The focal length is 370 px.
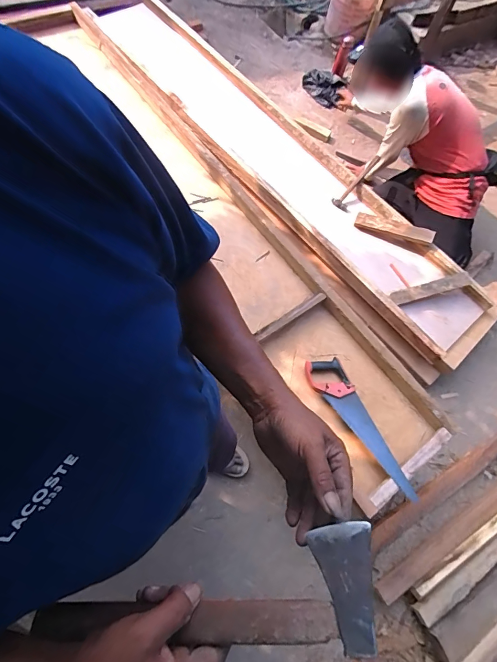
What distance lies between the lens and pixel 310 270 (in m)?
1.334

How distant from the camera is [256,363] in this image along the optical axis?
43.6cm

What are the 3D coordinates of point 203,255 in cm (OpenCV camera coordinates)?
(-4.9, -8.2, 41.0)

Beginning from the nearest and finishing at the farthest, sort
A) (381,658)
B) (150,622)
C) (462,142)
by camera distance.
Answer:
(150,622) → (381,658) → (462,142)

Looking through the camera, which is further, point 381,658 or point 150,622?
point 381,658

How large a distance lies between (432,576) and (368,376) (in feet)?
2.205

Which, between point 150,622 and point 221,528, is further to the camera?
point 221,528

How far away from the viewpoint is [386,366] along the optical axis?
1.228m

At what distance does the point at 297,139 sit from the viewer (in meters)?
1.820

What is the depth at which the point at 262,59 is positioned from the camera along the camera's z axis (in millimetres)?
2370

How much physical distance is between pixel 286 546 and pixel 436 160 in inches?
63.36

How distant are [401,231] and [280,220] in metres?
0.517

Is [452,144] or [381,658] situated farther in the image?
[452,144]

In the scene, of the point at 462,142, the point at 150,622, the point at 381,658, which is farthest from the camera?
the point at 462,142

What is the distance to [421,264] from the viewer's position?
1.600 m

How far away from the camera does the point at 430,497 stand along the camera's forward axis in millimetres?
1383

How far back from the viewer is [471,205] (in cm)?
156.0

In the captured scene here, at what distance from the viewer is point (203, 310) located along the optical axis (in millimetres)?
457

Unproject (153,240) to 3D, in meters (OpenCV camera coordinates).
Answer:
(-0.070, -0.067, 0.275)

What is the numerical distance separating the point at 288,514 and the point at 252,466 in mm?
1027

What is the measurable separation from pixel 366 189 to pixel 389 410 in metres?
1.007

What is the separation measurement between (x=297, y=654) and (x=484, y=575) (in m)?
0.655

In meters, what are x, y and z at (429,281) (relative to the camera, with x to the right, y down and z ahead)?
(0.767, -0.210, 1.590)
